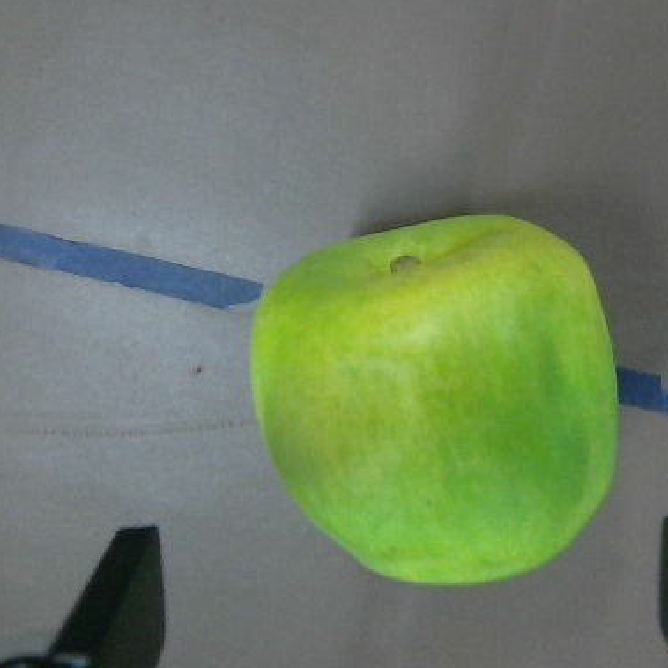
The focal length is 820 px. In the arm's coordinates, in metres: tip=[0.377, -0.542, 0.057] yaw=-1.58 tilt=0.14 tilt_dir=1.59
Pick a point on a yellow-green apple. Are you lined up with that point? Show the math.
Yellow-green apple: pixel (430, 393)
Where the gripper would land: (405, 540)
Error right in the image ≈ 0.006 m
Error up in the image ≈ 0.030 m
Image right, in the arm's axes = (cos(yaw), sin(yaw)) = (cos(-1.58), sin(-1.58)) = (-0.009, -1.000)
Image up, in the arm's axes = (-sin(yaw), cos(yaw)) = (1.000, -0.009)
Move = error right × image right + error up × image up = 0.006 × (-0.009, -1.000) + 0.030 × (1.000, -0.009) = (0.030, -0.006) m
New position = tip + move = (0.377, -0.542) + (0.030, -0.006) = (0.407, -0.548) m
Distance to move = √(0.030² + (-0.006)²) = 0.031 m
Lined up (within 0.02 m)? 0.031 ≥ 0.02, so no
